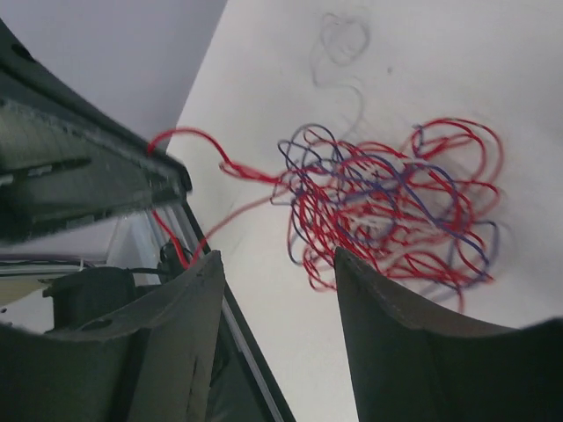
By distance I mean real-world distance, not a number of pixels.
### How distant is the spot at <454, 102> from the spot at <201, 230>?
329 mm

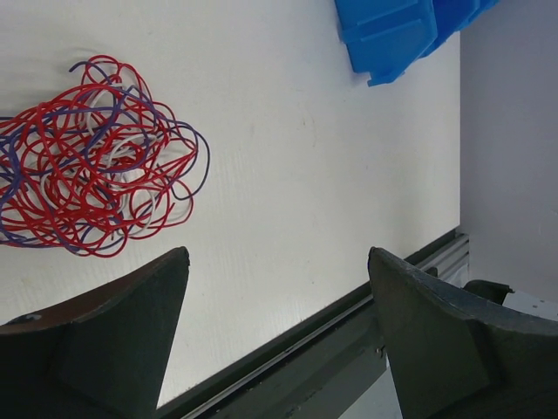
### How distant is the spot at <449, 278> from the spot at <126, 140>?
726 mm

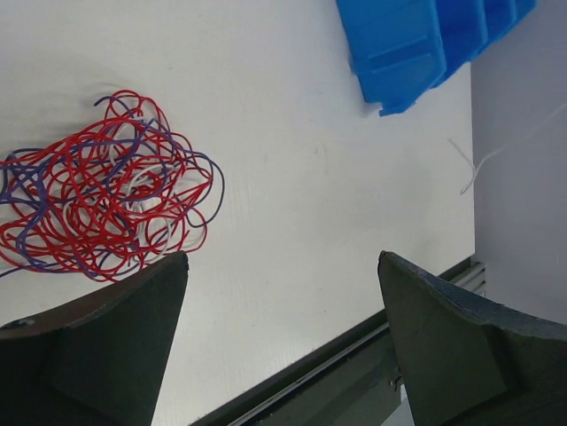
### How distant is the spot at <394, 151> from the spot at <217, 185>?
315 mm

